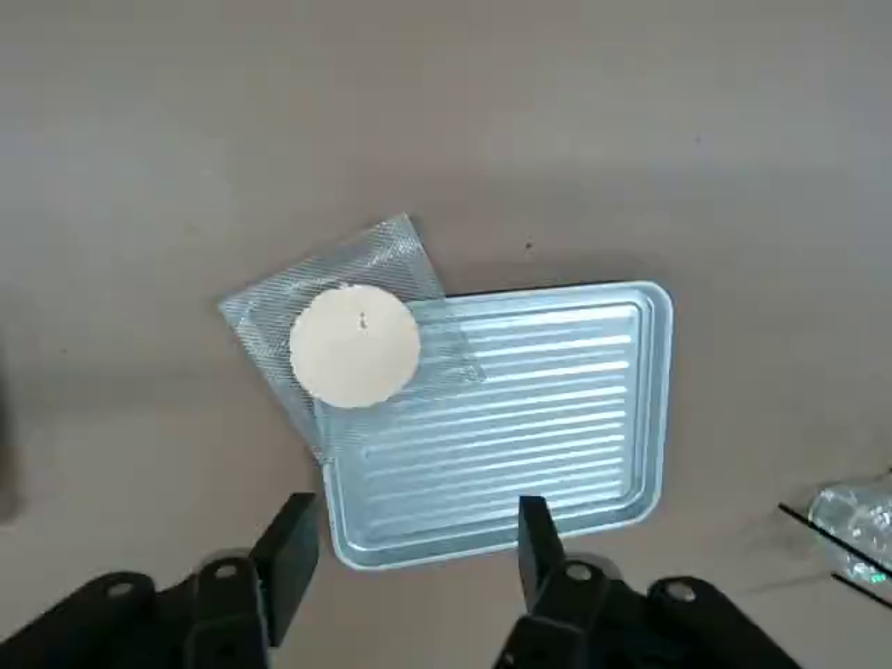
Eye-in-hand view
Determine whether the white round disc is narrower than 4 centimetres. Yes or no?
no

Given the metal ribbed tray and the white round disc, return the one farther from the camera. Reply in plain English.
Probably the metal ribbed tray.

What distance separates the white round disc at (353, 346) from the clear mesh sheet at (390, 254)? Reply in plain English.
About 6.5 centimetres, straight-line.

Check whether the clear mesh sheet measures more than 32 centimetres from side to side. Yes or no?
no

